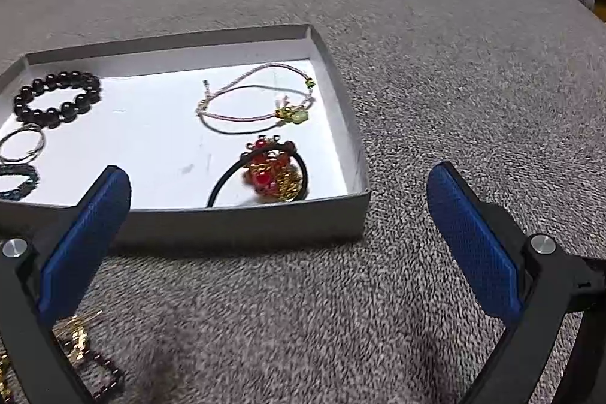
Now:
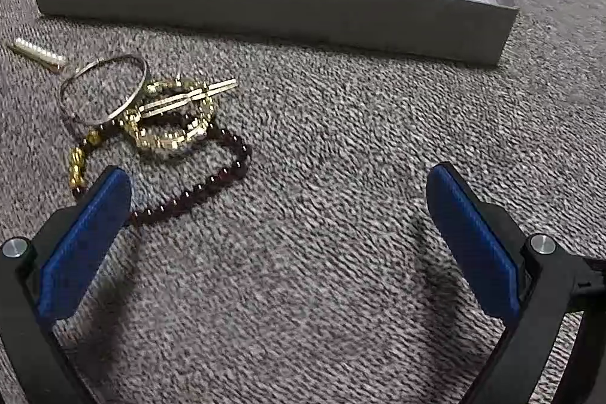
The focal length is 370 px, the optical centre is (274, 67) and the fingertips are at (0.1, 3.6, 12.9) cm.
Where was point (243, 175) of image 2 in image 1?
[122, 389]
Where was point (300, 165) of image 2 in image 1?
[164, 380]
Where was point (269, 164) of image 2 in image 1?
[139, 381]
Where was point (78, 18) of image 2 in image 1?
out of view
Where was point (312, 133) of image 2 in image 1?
[169, 353]
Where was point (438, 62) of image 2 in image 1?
[293, 249]
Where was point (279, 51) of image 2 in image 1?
[136, 264]
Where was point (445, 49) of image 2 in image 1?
[301, 235]
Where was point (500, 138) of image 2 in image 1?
[356, 331]
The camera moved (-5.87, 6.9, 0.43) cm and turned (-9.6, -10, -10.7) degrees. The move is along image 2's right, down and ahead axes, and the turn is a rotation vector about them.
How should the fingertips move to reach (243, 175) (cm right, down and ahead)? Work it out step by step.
Same point in image 1: (122, 389)
Lens distortion: too large to triangulate
Depth by eye ~ 13.6 cm
Right of the camera = (x - centre x) * depth / focal length = (243 - 274) * 13.6 / 370 = -1.1 cm
Down from the camera = (y - centre y) * depth / focal length = (175 - 67) * 13.6 / 370 = 4.0 cm
From the fingertips = (right, down, depth) - fingertips = (-1.1, 4.0, 13.6) - (0.1, 3.6, 12.9) = (-1.2, 0.4, 0.7) cm
Would closing now pinch that exact spot? maybe
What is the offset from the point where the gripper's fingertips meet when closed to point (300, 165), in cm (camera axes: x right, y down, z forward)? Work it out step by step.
Same point in image 1: (164, 380)
Lens distortion: too large to triangulate
Depth by eye ~ 13.8 cm
Right of the camera = (x - centre x) * depth / focal length = (300 - 274) * 13.8 / 370 = 1.0 cm
Down from the camera = (y - centre y) * depth / focal length = (165 - 67) * 13.8 / 370 = 3.7 cm
From the fingertips = (right, down, depth) - fingertips = (1.0, 3.7, 13.8) - (0.1, 3.6, 12.9) = (0.9, 0.1, 0.9) cm
Would closing now pinch that exact spot? maybe
